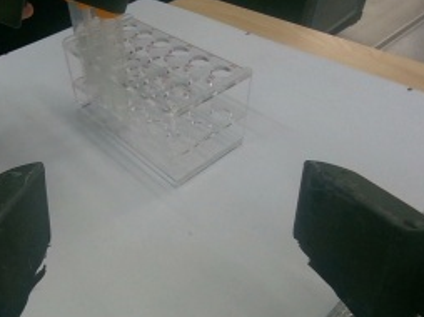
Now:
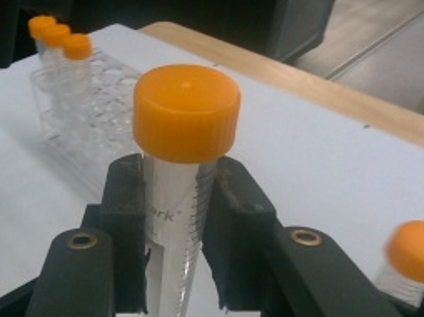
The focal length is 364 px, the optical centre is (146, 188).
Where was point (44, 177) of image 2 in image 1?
[76, 142]
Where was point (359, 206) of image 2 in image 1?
[402, 167]
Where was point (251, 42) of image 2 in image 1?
[283, 20]
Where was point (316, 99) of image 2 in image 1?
[354, 65]
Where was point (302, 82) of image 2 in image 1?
[340, 49]
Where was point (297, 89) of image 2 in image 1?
[335, 55]
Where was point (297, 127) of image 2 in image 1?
[335, 91]
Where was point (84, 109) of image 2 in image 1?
[116, 70]
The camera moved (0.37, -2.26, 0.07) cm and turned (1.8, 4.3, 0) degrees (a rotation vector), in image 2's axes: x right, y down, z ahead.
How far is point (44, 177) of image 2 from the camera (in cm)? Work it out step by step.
Match in image 1: (76, 142)
Lens distortion: small
Without the rotation = (76, 142) rotated by (-1.8, -4.3, 0) degrees = (47, 153)
Parallax in y = 153 - 177 = -24 px
Pixels from centre = 153 - 188 = -35 px
Depth = (focal length × move down - pixels from centre × move ahead) / parallax = (364 × (-2.26) - (-35) × 0.07) / (-24) = (-822.64 - (-2.45)) / (-24) = -820.19 / (-24) = 34.2 cm
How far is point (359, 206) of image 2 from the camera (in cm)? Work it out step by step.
Match in image 1: (402, 167)
Lens distortion: small
Without the rotation = (402, 167) rotated by (-1.8, -4.3, 0) degrees = (363, 179)
Parallax in y = 179 - 206 = -27 px
Pixels from centre = 179 - 188 = -9 px
Depth = (focal length × move down - pixels from centre × move ahead) / parallax = (364 × (-2.26) - (-9) × 0.07) / (-27) = (-822.64 - (-0.63)) / (-27) = -822.01 / (-27) = 30.4 cm
